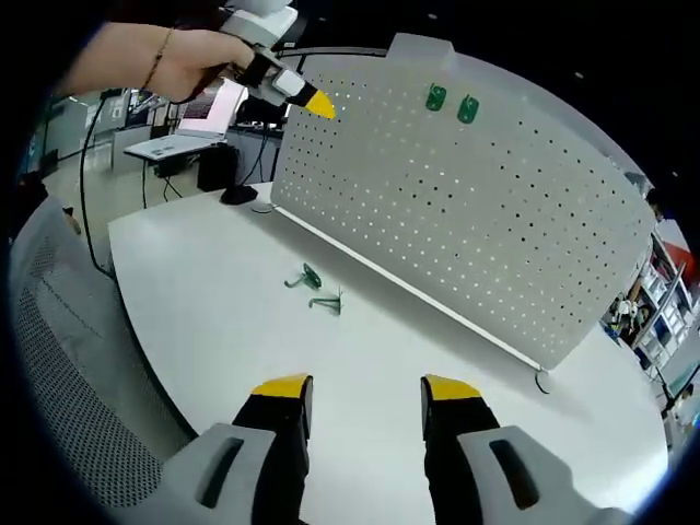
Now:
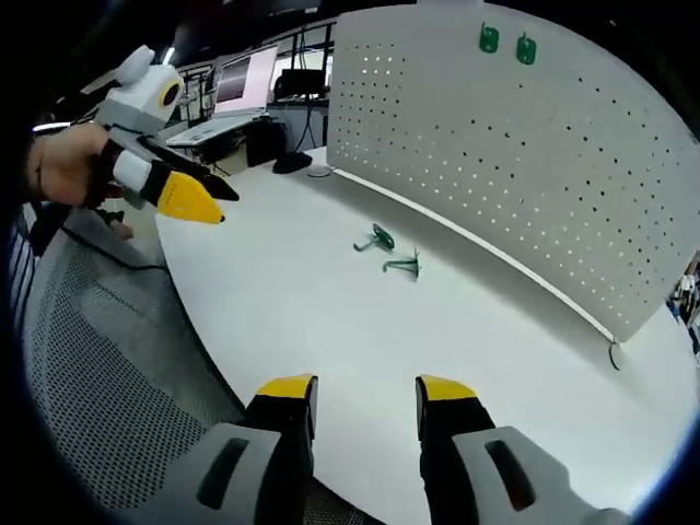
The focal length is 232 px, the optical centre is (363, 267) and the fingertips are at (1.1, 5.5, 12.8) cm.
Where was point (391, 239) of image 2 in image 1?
[318, 279]
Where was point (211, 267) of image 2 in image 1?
[157, 285]
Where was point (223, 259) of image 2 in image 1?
[168, 279]
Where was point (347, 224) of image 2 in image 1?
[280, 261]
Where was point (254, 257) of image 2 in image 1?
[196, 281]
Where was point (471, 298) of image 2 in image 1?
[389, 333]
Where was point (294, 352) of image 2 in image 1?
[227, 374]
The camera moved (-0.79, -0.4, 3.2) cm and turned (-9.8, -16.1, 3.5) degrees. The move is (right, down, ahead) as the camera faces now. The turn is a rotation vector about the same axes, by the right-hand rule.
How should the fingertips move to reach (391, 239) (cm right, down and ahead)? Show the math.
Same point in image 1: (318, 279)
Lens distortion: small
Without the rotation = (318, 279) rotated by (9.8, 16.1, -3.5) degrees = (383, 240)
Shift in x = 383 - 391 = -8 px, too small to triangulate
Depth by eye ≈ 29.8 cm
Right of the camera = (x - centre x) · depth / focal length = (391 - 363) · 29.8 / 232 = 3.6 cm
Down from the camera = (y - centre y) · depth / focal length = (239 - 267) · 29.8 / 232 = -3.6 cm
From the fingertips = (right, down, depth) - fingertips = (3.6, -3.6, 29.8) - (1.1, 5.5, 12.8) = (2.5, -9.1, 17.0) cm
Between the fingers? no
